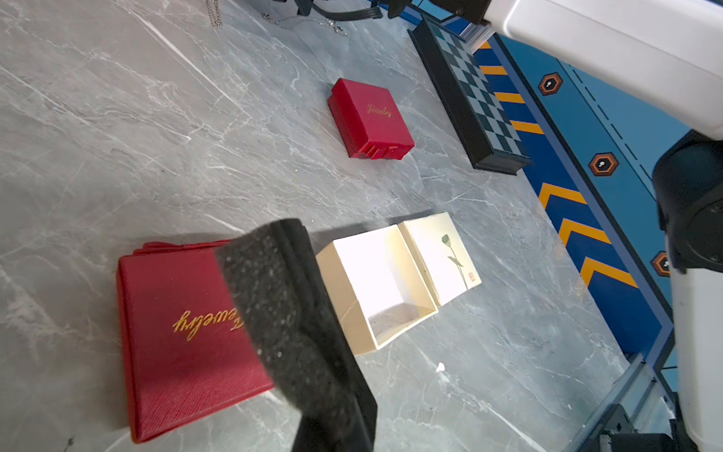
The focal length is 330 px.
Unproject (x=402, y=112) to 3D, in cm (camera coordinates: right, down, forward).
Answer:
(6.0, -16.4, 50.3)

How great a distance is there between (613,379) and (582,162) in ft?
1.258

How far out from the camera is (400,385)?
0.958 ft

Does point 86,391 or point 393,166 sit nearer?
point 86,391

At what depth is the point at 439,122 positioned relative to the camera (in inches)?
22.30

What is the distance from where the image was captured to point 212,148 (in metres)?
0.267

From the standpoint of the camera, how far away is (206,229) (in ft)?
0.773

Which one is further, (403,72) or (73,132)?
(403,72)

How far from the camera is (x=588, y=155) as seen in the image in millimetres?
702

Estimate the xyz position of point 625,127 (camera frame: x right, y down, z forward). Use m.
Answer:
(0.497, -0.177, 0.663)

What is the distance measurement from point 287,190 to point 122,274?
0.517ft

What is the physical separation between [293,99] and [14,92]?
0.755 ft

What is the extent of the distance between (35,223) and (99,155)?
57 mm

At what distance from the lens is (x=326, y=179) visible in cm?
33.8

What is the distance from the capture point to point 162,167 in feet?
0.763

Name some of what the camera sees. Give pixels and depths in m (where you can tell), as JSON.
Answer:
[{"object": "red box", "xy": [178, 331], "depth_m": 0.169}, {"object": "necklace", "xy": [212, 8]}]

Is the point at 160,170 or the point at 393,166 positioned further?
the point at 393,166

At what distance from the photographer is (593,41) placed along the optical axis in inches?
9.08
